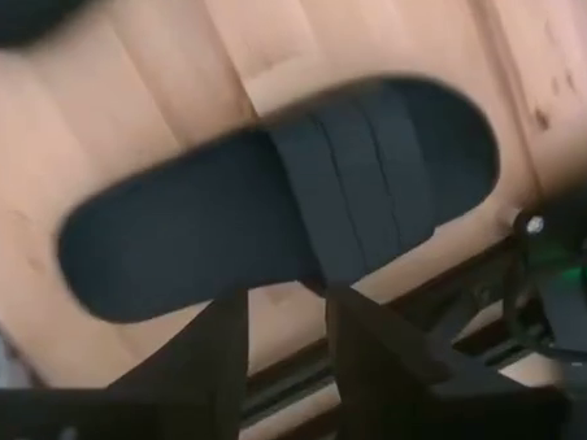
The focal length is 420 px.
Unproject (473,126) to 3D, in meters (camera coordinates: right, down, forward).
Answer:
(0.097, -0.051, 0.239)

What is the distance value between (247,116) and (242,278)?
0.308ft

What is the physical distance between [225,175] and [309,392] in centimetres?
16.1

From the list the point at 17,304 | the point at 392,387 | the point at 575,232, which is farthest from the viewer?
the point at 575,232

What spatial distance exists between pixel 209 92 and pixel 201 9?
4.2 cm

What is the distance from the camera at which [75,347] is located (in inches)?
10.10

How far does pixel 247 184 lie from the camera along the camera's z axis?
230mm

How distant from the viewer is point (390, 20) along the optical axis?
24.1cm

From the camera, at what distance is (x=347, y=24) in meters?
0.237

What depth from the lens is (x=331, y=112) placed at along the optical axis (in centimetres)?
20.7

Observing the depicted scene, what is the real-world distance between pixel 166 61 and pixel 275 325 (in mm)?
178

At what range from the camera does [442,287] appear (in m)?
0.291

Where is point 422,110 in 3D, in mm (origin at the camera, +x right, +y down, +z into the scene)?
(70, -60, 238)

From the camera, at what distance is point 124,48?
212 mm

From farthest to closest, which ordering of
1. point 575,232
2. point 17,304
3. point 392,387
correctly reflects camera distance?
point 575,232, point 17,304, point 392,387

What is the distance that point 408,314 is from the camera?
289 millimetres

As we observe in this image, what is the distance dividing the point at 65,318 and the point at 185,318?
0.075 metres

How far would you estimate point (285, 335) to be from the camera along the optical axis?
0.947 ft

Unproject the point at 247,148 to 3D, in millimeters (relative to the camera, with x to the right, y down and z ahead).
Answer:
(-26, -39, 228)

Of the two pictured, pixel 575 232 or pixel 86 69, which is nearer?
pixel 86 69

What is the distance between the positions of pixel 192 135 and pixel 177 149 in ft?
0.039

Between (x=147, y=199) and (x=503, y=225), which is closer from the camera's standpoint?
(x=147, y=199)

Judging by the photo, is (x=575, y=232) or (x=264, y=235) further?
(x=575, y=232)
